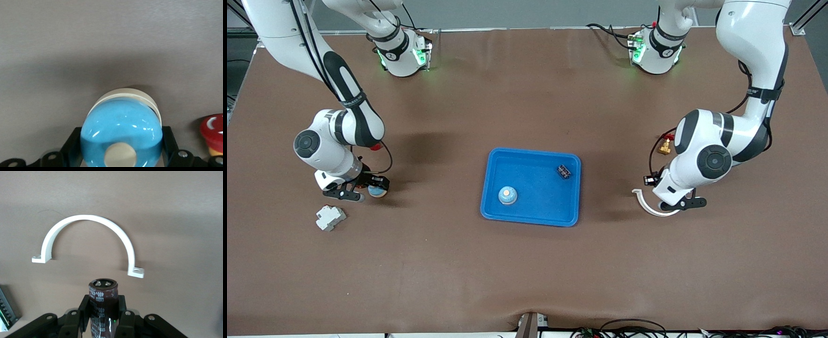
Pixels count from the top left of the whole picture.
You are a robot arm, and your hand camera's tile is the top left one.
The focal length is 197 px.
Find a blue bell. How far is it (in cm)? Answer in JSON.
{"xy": [120, 144], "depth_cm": 11.6}
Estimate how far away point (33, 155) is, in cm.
17.1
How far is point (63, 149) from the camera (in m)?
0.122
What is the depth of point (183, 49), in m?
0.158
